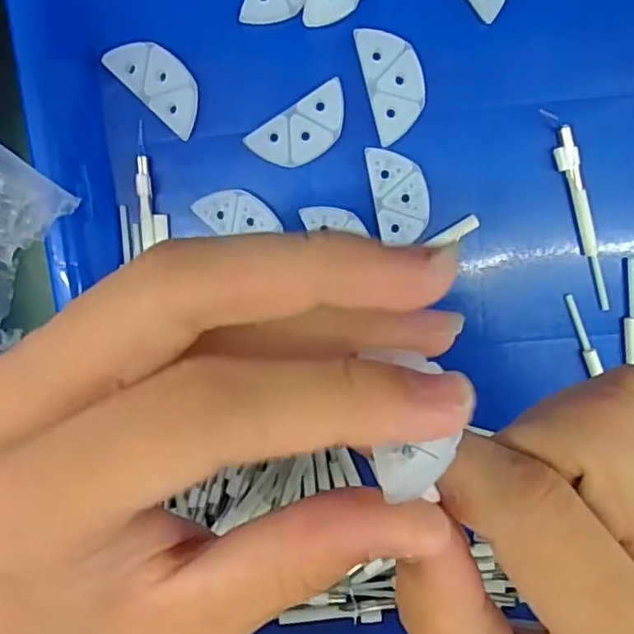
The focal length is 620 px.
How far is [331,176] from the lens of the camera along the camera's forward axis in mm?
228

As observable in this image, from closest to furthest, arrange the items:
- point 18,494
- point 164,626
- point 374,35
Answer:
1. point 18,494
2. point 164,626
3. point 374,35

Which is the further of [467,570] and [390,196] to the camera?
[390,196]

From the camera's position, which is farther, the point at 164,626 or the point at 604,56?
the point at 604,56

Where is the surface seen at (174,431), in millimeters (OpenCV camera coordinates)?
(-24, 19, 104)

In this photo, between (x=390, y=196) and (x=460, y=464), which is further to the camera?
(x=390, y=196)

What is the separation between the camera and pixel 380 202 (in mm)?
227

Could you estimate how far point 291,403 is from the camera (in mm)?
106

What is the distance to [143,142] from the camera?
229mm

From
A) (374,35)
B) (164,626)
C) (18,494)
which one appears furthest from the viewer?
(374,35)

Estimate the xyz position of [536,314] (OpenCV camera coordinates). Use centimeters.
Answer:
(8.5, -0.1, 23.9)

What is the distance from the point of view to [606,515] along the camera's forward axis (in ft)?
0.426

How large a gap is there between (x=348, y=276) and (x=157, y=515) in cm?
7.0

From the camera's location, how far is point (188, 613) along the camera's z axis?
0.130 m

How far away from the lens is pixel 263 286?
4.40 inches

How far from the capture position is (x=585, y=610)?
4.73 inches

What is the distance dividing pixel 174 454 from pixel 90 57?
17.6 cm

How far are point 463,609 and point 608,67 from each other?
19.4 cm

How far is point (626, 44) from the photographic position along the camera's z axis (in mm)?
222

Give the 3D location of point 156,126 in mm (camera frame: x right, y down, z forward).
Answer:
(-59, -70, 227)

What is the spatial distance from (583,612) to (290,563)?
58mm

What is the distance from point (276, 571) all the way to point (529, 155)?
0.181m

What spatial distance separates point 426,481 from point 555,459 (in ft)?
0.096
